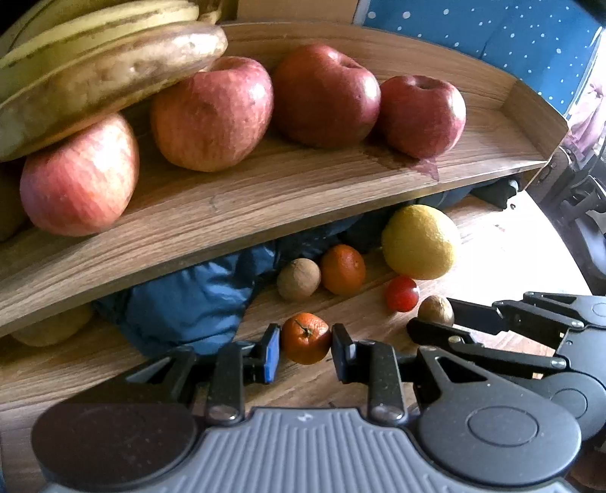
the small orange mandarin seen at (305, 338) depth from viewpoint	13 centimeters
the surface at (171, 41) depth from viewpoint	7 centimeters
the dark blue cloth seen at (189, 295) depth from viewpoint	13 centimeters
